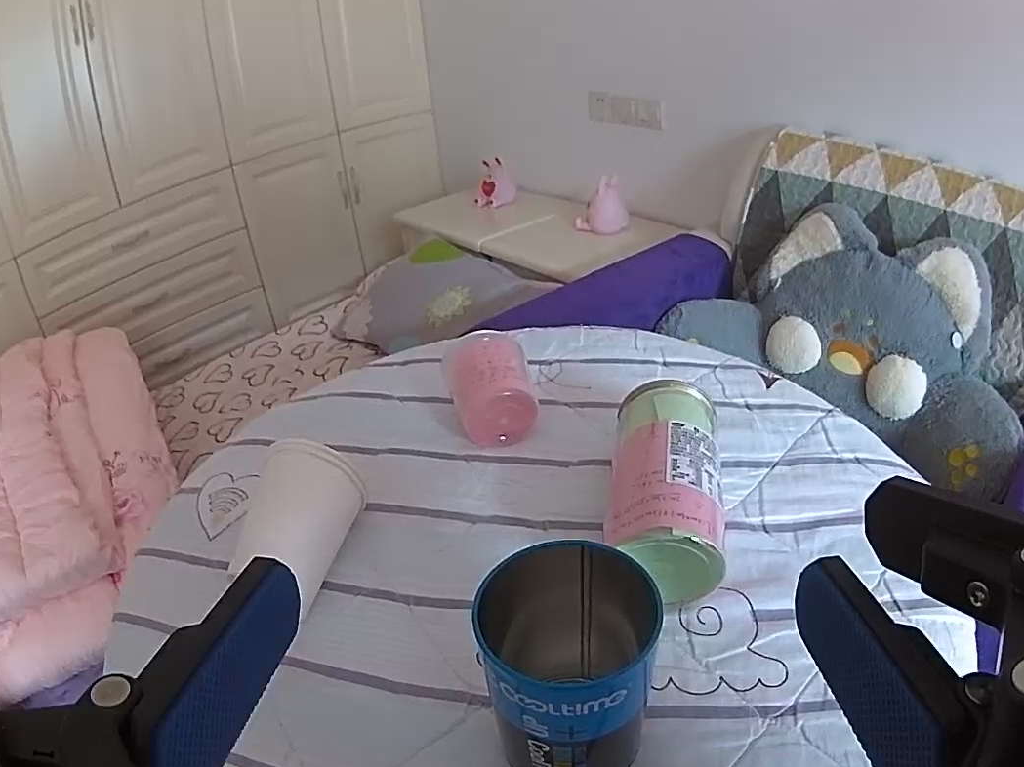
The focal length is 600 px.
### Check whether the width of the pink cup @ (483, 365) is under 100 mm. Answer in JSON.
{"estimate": true}

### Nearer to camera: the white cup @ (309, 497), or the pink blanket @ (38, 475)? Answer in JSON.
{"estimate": "white cup"}

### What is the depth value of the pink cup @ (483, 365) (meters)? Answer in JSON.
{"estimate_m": 0.430}

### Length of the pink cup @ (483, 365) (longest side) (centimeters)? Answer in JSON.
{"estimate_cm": 8.6}

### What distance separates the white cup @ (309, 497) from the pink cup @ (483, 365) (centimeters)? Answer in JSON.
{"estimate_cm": 15.9}

